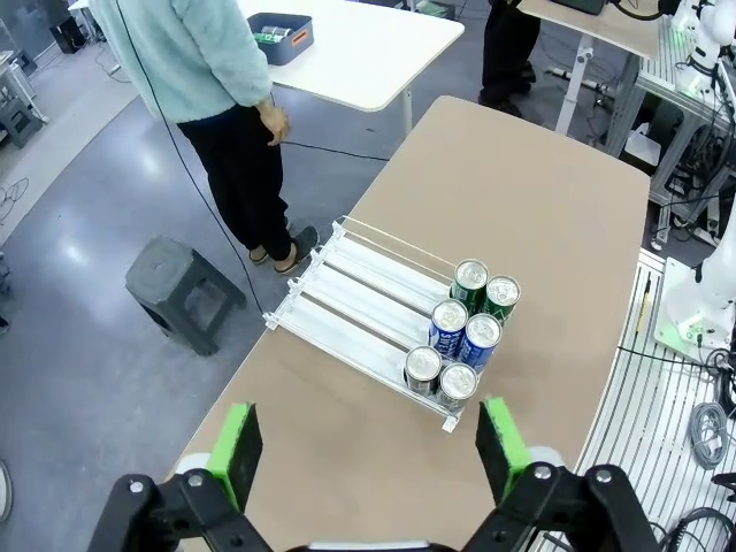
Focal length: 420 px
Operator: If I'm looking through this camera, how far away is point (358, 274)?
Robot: approx. 77.9 centimeters
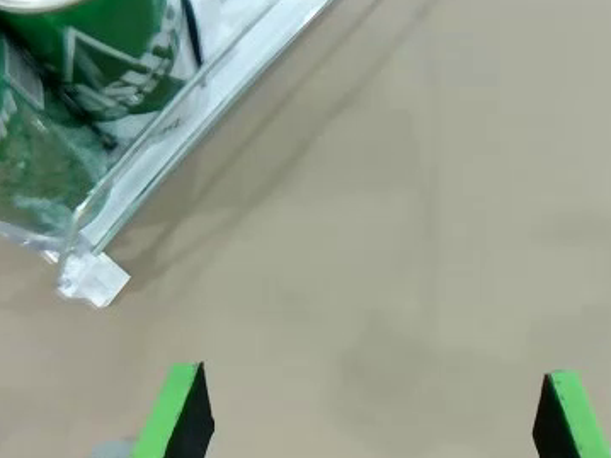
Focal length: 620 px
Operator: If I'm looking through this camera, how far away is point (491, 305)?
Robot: approx. 27.0 centimeters
